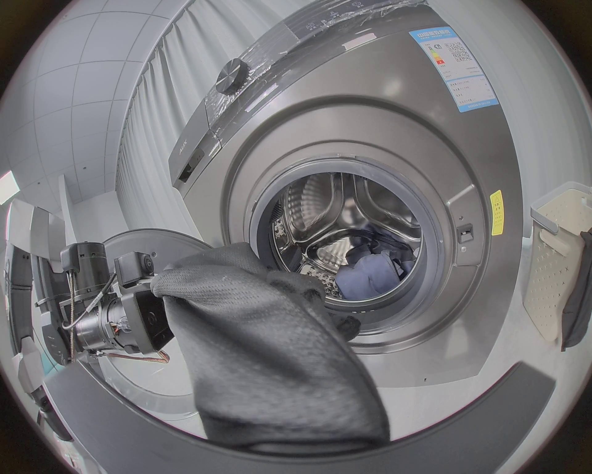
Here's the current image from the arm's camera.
Operator: the depth at the surface at (x=286, y=92) (mm)?
Robot: approx. 158 millimeters
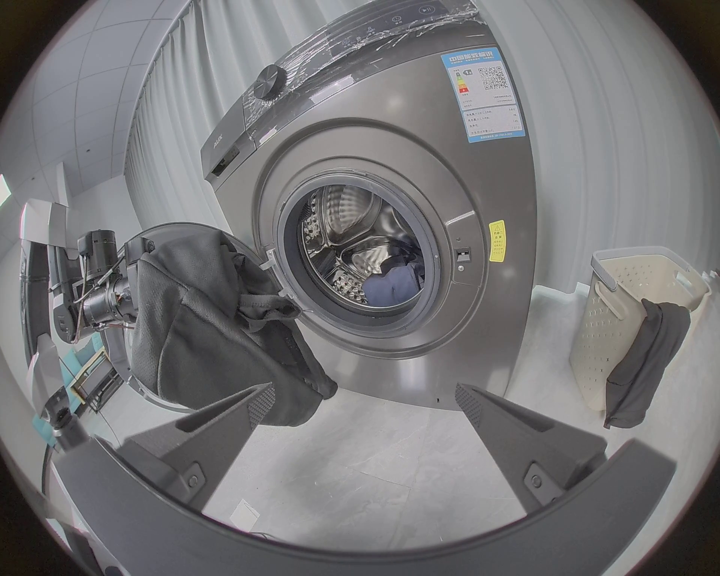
Operator: the depth at the surface at (x=331, y=326) (mm)?
Robot: approx. 465 millimeters
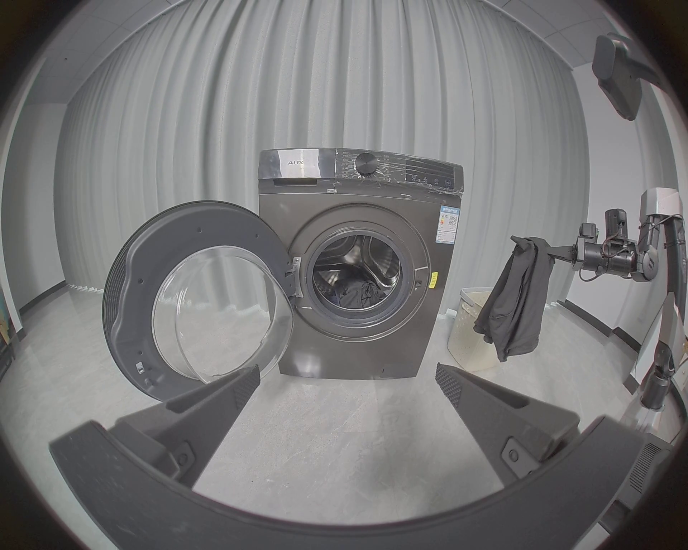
Operator: the depth at the surface at (x=494, y=159) (mm)?
Robot: approx. 851 millimeters
